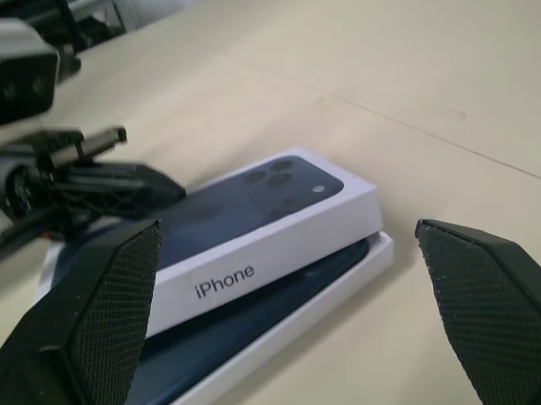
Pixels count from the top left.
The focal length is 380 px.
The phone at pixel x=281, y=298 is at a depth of 7 in.
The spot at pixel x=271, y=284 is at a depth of 7 in.
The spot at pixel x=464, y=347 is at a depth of 3 in.
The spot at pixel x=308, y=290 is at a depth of 7 in.
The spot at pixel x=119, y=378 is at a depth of 3 in.
